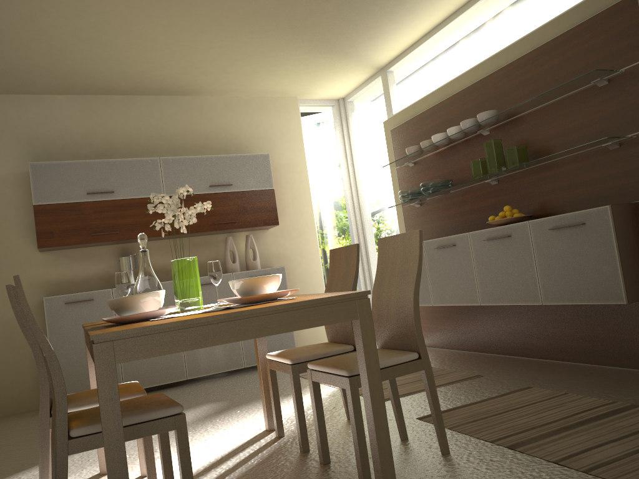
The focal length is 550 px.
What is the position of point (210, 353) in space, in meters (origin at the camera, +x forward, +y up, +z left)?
(5.46, -1.12, 1.07)

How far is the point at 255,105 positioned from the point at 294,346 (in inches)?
108

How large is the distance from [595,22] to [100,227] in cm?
434

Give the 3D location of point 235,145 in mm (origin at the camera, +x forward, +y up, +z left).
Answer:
(6174, 1048, 936)

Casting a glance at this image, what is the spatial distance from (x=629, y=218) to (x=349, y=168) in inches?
155

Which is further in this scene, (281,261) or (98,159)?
(281,261)

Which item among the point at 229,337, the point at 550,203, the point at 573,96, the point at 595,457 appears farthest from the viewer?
the point at 550,203

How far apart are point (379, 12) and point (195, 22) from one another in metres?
1.54

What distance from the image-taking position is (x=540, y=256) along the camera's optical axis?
3655 mm

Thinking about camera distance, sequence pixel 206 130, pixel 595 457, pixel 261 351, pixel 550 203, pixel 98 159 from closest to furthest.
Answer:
pixel 595 457 < pixel 261 351 < pixel 550 203 < pixel 98 159 < pixel 206 130

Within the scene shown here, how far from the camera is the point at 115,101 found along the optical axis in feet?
18.7

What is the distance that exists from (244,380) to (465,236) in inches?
95.3

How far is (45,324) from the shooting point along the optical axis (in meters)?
5.21

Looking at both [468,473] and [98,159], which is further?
[98,159]

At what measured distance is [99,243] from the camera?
17.2 feet

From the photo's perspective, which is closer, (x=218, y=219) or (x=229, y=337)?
(x=229, y=337)

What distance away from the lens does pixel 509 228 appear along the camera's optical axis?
3886mm

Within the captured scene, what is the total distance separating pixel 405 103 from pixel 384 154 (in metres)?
0.68

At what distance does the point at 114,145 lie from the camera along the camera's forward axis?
565 cm

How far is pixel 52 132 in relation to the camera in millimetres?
5421

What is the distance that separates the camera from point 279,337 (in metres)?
5.77

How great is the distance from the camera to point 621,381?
129 inches

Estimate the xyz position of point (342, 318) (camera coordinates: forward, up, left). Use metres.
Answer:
(2.07, -0.29, -0.09)
